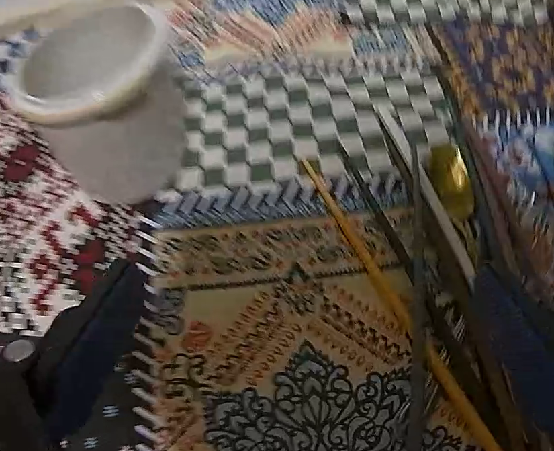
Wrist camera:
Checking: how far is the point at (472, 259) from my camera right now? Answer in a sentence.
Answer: Its depth is about 22.1 cm.
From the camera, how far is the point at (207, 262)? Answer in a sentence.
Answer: That's 23.0 cm.
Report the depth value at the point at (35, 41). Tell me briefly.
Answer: Somewhere near 18.5 cm.
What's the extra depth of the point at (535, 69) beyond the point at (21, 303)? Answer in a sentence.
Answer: The point at (535, 69) is farther by 7.1 cm.
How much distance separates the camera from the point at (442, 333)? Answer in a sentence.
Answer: Its depth is about 20.6 cm.
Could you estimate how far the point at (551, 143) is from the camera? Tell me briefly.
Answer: 25.3 cm, roughly.
